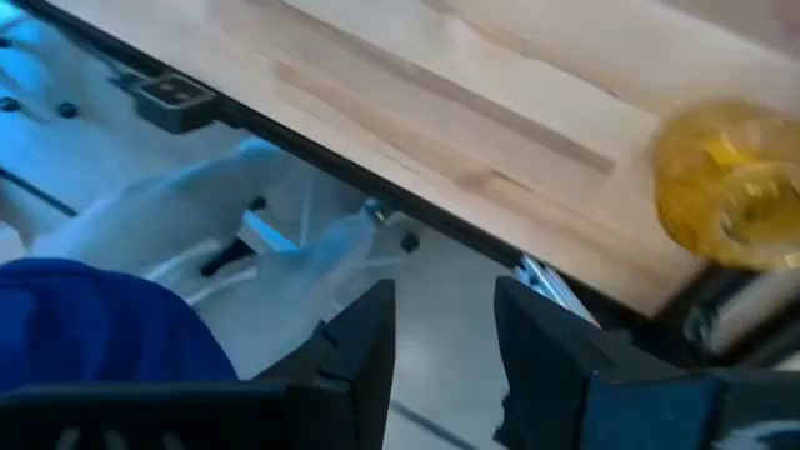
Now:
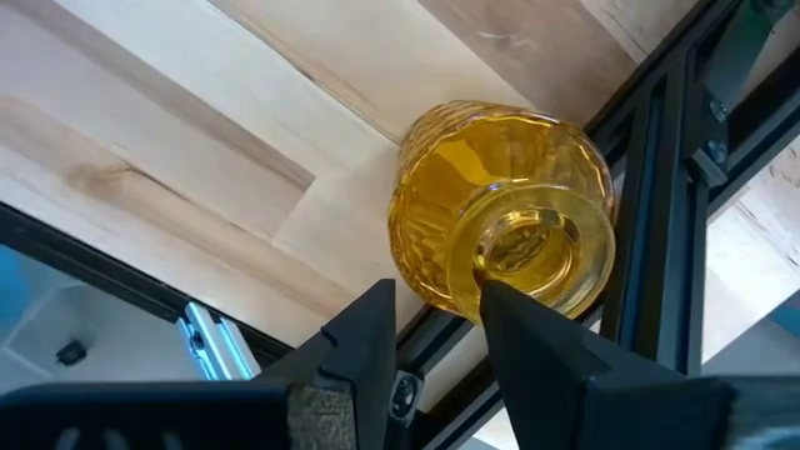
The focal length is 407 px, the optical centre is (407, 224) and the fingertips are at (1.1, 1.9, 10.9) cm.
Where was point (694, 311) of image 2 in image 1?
out of view
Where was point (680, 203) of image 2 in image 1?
out of view
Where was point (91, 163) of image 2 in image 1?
[472, 172]
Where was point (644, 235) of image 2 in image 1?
out of view
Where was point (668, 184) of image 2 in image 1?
out of view
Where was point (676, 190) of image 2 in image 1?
out of view
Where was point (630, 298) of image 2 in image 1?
out of view
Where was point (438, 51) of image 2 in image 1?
[721, 52]
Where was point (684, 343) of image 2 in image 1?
out of view
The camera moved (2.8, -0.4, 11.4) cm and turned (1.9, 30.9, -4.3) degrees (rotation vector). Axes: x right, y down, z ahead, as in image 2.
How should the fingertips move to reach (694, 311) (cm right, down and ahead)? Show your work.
Same point in image 1: out of view, so can't triangulate
Depth by eye ~ 13.3 cm
Right of the camera = (x - centre x) * depth / focal length = (694 - 407) * 13.3 / 407 = 9.4 cm
Down from the camera = (y - centre y) * depth / focal length = (311 - 224) * 13.3 / 407 = 2.8 cm
Offset = (right, down, depth) - fingertips = (9.4, 2.8, 13.3) - (1.1, 1.9, 10.9) = (8.3, 0.9, 2.4) cm
Between the fingers? no
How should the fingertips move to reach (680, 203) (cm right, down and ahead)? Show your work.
Same point in image 1: out of view, so can't triangulate
Depth by eye ~ 14.3 cm
Right of the camera = (x - centre x) * depth / focal length = (680 - 407) * 14.3 / 407 = 9.6 cm
Down from the camera = (y - centre y) * depth / focal length = (203 - 224) * 14.3 / 407 = -0.7 cm
Offset = (right, down, depth) - fingertips = (9.6, -0.7, 14.3) - (1.1, 1.9, 10.9) = (8.5, -2.6, 3.4) cm
Between the fingers? no
